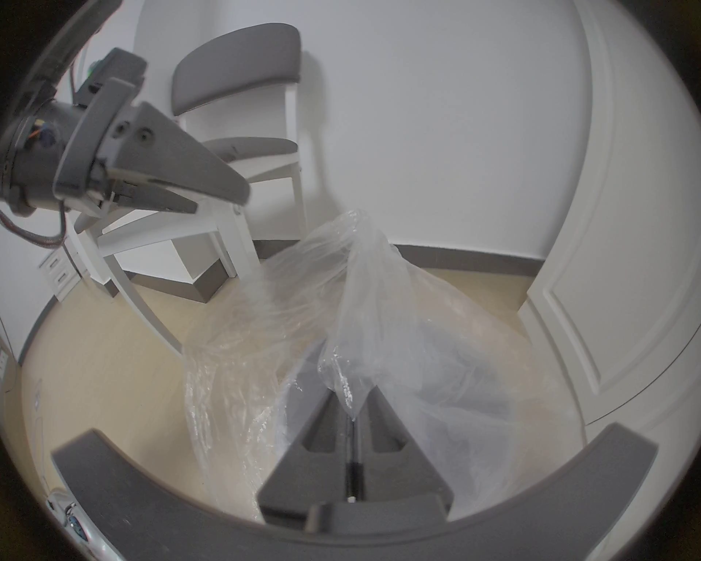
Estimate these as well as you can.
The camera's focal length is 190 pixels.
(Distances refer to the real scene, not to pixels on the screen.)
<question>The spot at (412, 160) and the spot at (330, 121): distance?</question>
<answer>about 254mm</answer>
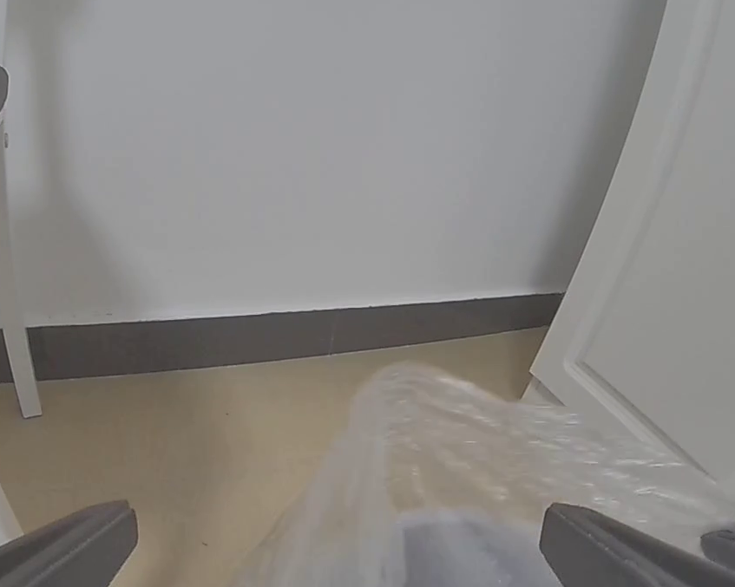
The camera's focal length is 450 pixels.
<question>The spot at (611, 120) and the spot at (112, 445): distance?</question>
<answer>about 982mm</answer>
